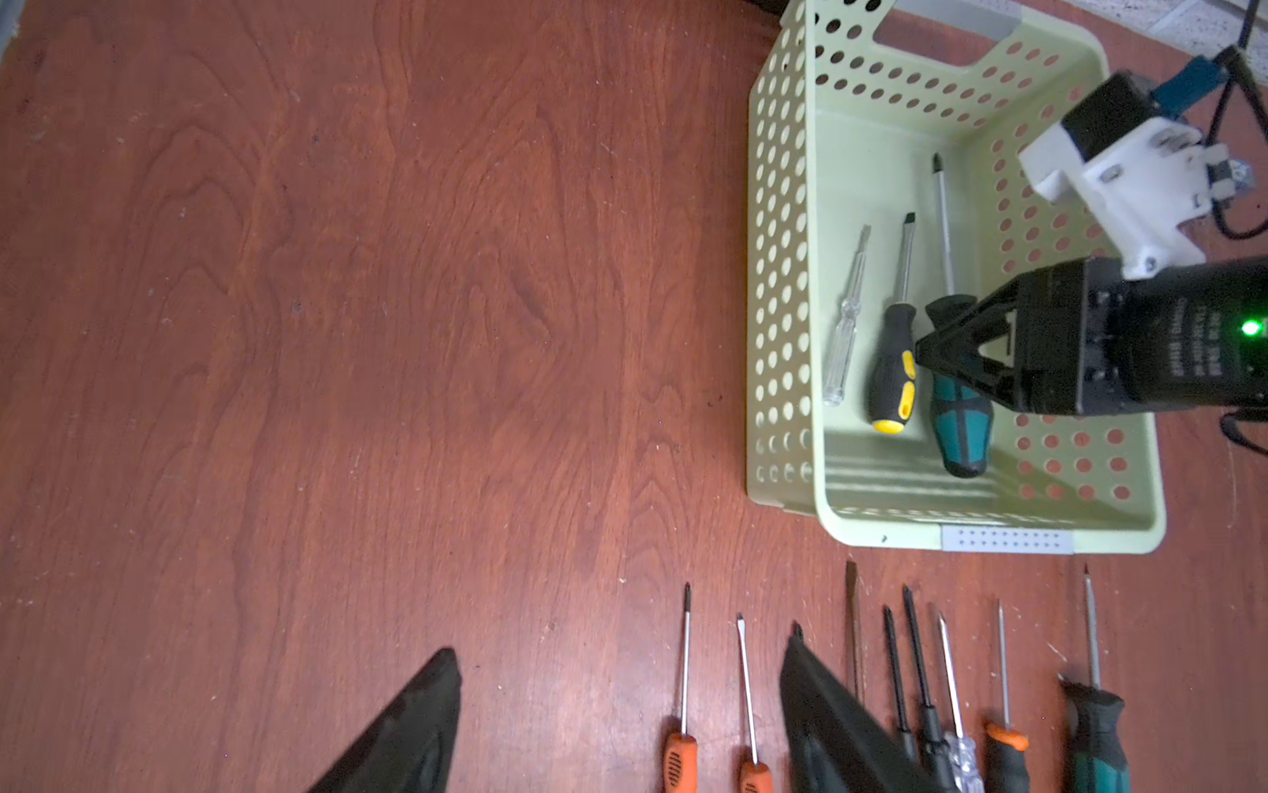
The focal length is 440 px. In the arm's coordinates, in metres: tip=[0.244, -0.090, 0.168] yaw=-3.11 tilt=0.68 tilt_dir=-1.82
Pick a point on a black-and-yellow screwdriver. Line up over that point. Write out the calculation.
Black-and-yellow screwdriver: at (891, 384)
Going straight down, the gripper lands at: (564, 550)
Gap right in the image ≈ 0.207 m
Gap up in the image ≈ 0.095 m
Image right, in the arm's axes = (cos(yaw), sin(yaw)) = (cos(-3.11), sin(-3.11)) = (-1.000, -0.032)
Image up, in the arm's axes = (-sin(yaw), cos(yaw)) = (0.032, -1.000)
Move = gap right × image right + gap up × image up = 0.207 × (-1.000, -0.032) + 0.095 × (0.032, -1.000) = (-0.204, -0.102) m
Goal = tip + move = (0.244, -0.090) + (-0.204, -0.102) = (0.040, -0.192) m
Length of the move = √((-0.204)² + (-0.102)²) = 0.228 m
Lined up already (within 0.02 m)? 0.228 ≥ 0.02, so no
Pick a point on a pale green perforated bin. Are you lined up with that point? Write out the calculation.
Pale green perforated bin: at (856, 111)
Going straight down, the gripper lands at: (564, 550)
Gap right in the image ≈ 0.208 m
Gap up in the image ≈ 0.292 m
Image right, in the arm's axes = (cos(yaw), sin(yaw)) = (cos(-3.11), sin(-3.11)) = (-1.000, -0.032)
Image up, in the arm's axes = (-sin(yaw), cos(yaw)) = (0.032, -1.000)
Move = gap right × image right + gap up × image up = 0.208 × (-1.000, -0.032) + 0.292 × (0.032, -1.000) = (-0.199, -0.299) m
Goal = tip + move = (0.244, -0.090) + (-0.199, -0.299) = (0.045, -0.389) m
Length of the move = √((-0.199)² + (-0.299)²) = 0.359 m
Lined up (within 0.02 m)? 0.359 ≥ 0.02, so no
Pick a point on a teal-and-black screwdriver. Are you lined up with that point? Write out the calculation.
Teal-and-black screwdriver: at (961, 408)
Going straight down, the gripper lands at: (564, 550)
Gap right in the image ≈ 0.246 m
Gap up in the image ≈ 0.078 m
Image right, in the arm's axes = (cos(yaw), sin(yaw)) = (cos(-3.11), sin(-3.11)) = (-1.000, -0.032)
Image up, in the arm's axes = (-sin(yaw), cos(yaw)) = (0.032, -1.000)
Move = gap right × image right + gap up × image up = 0.246 × (-1.000, -0.032) + 0.078 × (0.032, -1.000) = (-0.244, -0.086) m
Goal = tip + move = (0.244, -0.090) + (-0.244, -0.086) = (0.000, -0.176) m
Length of the move = √((-0.244)² + (-0.086)²) = 0.259 m
Lined up (within 0.02 m)? 0.259 ≥ 0.02, so no
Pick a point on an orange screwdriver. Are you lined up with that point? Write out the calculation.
Orange screwdriver: at (680, 747)
Going straight down, the gripper lands at: (564, 550)
Gap right in the image ≈ 0.063 m
Gap up in the image ≈ -0.095 m
Image right, in the arm's axes = (cos(yaw), sin(yaw)) = (cos(-3.11), sin(-3.11)) = (-1.000, -0.032)
Image up, in the arm's axes = (-sin(yaw), cos(yaw)) = (0.032, -1.000)
Move = gap right × image right + gap up × image up = 0.063 × (-1.000, -0.032) + (-0.095) × (0.032, -1.000) = (-0.066, 0.093) m
Goal = tip + move = (0.244, -0.090) + (-0.066, 0.093) = (0.178, 0.003) m
Length of the move = √((-0.066)² + 0.093²) = 0.114 m
Lined up (within 0.02 m)? 0.114 ≥ 0.02, so no
